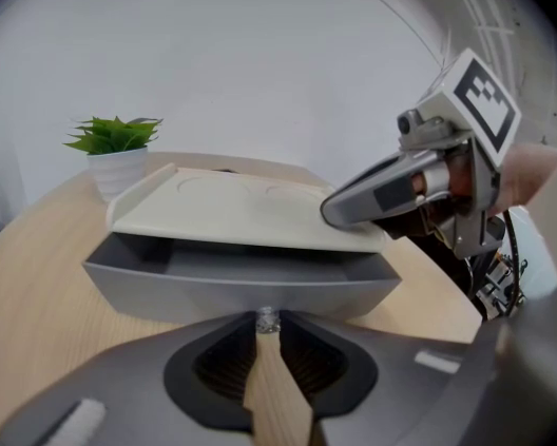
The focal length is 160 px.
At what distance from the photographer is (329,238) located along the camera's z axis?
130 mm

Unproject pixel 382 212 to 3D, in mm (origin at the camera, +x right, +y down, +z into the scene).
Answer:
(79, -9, 112)

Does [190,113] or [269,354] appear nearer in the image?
[269,354]

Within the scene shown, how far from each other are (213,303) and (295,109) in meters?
0.94

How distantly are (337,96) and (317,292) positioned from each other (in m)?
1.06

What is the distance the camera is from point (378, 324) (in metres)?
0.14

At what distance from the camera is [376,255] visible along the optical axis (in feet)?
0.51

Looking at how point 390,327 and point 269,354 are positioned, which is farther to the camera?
point 390,327

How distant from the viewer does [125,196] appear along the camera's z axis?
88 millimetres

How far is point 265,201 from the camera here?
16.0cm

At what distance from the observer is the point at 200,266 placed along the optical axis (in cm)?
13.3

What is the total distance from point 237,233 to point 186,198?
65mm

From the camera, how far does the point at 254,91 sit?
2.109ft

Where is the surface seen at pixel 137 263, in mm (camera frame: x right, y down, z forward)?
(-138, 37, 118)

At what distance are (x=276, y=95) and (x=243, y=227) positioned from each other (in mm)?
856

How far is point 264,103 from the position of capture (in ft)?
2.26

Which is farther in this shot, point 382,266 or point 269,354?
point 382,266

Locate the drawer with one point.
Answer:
(236, 284)
